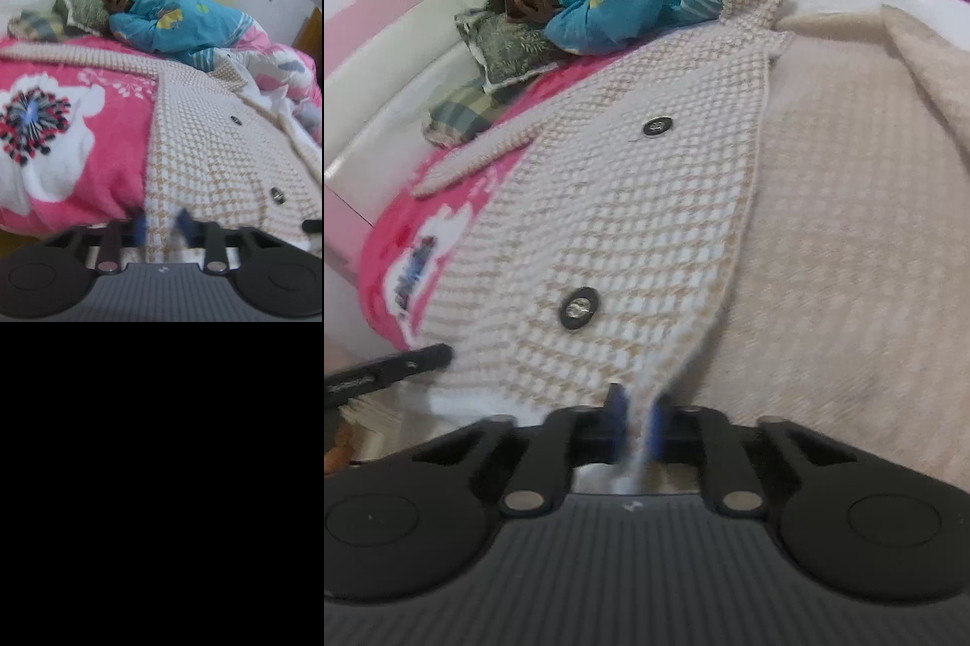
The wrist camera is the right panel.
dist the point at x=717, y=238 to the bottom button at x=579, y=308?
[a] 2.8 centimetres [b] 4.7 centimetres [c] 7.9 centimetres
[c] 7.9 centimetres
Looking at this photo, what's the depth of the bottom button at x=579, y=308?
[a] 9.8 centimetres [b] 71.0 centimetres [c] 18.9 centimetres [d] 36.7 centimetres
[c] 18.9 centimetres
I'm checking: the point at x=718, y=489 further than 9.6 centimetres from the camera?
[a] Yes [b] No
[b] No
Based on this photo, what's the distance between the point at x=507, y=65 and the point at x=718, y=489?
[a] 222.5 centimetres [b] 56.8 centimetres [c] 89.5 centimetres [d] 141.1 centimetres
[c] 89.5 centimetres
Camera-to-point at x=717, y=238 range?
[a] 10.2 centimetres [b] 18.4 centimetres [c] 33.1 centimetres [d] 59.7 centimetres
[b] 18.4 centimetres
Does the point at x=784, y=361 appear closer to the camera than the point at x=507, y=65 in this picture?
[a] Yes [b] No
[a] Yes
Order the point at x=650, y=197 and the point at x=725, y=597 by distance to the camera: which is closest?
[a] the point at x=725, y=597 [b] the point at x=650, y=197
[a] the point at x=725, y=597
